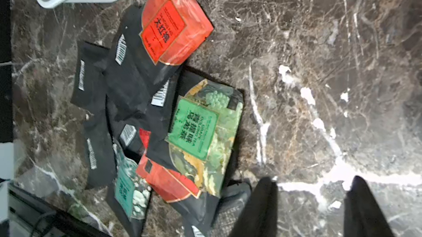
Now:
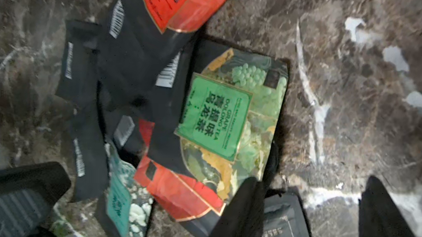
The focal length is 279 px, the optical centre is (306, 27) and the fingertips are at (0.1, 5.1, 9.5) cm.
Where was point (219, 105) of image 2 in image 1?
[196, 121]
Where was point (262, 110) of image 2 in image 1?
[225, 125]
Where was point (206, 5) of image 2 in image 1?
[188, 46]
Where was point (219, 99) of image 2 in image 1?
[196, 117]
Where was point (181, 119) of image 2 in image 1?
[170, 130]
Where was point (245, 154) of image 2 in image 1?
[214, 156]
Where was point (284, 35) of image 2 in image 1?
[241, 72]
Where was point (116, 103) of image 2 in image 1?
[121, 115]
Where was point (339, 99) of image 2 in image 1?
[275, 120]
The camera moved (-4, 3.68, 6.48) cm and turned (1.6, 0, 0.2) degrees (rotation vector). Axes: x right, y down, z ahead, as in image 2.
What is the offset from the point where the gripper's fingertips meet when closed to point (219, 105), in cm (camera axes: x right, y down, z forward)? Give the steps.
Match in image 1: (196, 121)
Lens distortion: small, but non-square pixels can throw off triangulation
Depth by eye ≈ 16.8 cm
Right of the camera ≈ -5.2 cm
Down from the camera ≈ 4.4 cm
Offset = (right, down, depth) − fingertips = (-5.2, 4.4, 16.8) − (0.1, 5.1, 9.5) = (-5.3, -0.7, 7.3) cm
If I closed now, would that point be between the fingertips? no
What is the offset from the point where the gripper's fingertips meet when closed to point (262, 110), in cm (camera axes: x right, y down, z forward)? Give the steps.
Match in image 1: (225, 125)
Lens distortion: small
With the camera's turn undone = (225, 125) rotated by (-1.6, 0, -0.2) degrees = (225, 134)
Shift in x = 225 − 262 = -37 px
Pixels from centre = 225 − 306 = -81 px
Depth = (focal length × move right − pixels from centre × move ahead) ÷ shift = (279 × (-4) − (-81) × 6.48) ÷ (-37) = (-1116 − (-524.88)) ÷ (-37) = -591.12 ÷ (-37) = 16.0 cm
Right of the camera ≈ -2.6 cm
Down from the camera ≈ 4.5 cm
Offset = (right, down, depth) − fingertips = (-2.6, 4.5, 16.0) − (0.1, 5.1, 9.5) = (-2.7, -0.6, 6.5) cm
If I closed now, would that point be between the fingertips? no
